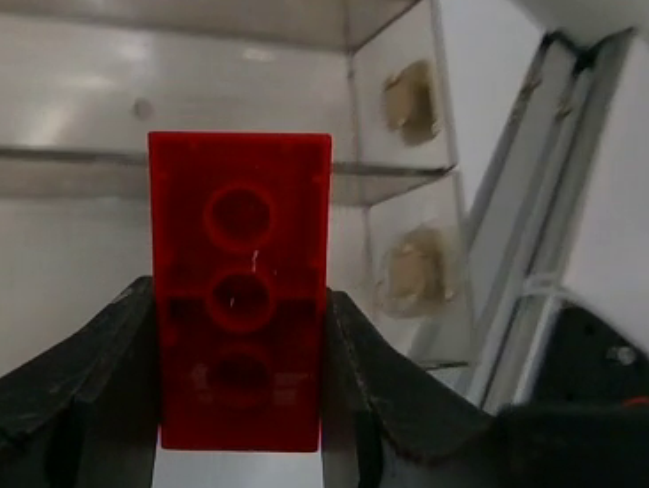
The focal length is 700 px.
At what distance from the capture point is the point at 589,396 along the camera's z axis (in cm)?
38.9

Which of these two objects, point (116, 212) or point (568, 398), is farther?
point (568, 398)

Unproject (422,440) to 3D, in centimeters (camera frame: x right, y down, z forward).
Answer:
(1.0, 2.0, 7.1)

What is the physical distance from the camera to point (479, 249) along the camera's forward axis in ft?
1.33

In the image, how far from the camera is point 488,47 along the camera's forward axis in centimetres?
41.0

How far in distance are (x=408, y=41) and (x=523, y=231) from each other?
15.4 cm

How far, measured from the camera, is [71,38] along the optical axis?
0.29 metres

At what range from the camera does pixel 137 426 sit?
113mm

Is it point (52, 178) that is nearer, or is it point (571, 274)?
point (52, 178)

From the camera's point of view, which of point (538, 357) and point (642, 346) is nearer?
point (538, 357)

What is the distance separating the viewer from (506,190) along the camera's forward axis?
421 millimetres

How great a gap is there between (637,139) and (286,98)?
24.1cm

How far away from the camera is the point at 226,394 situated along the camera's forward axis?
0.14 metres

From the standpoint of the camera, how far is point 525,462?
3.9 cm

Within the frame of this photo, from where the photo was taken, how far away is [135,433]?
112 millimetres

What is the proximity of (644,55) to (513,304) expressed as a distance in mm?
197

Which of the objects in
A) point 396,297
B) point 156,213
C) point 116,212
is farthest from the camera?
point 396,297

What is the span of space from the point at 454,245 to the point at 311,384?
0.552ft

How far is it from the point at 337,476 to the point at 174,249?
0.05m

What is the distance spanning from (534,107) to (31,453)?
426mm

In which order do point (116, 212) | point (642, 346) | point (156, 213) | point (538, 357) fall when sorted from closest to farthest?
point (156, 213), point (116, 212), point (538, 357), point (642, 346)

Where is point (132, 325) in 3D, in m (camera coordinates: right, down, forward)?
(-0.032, 0.014, 0.114)

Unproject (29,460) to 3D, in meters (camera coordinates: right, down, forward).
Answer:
(-0.027, 0.020, 0.063)
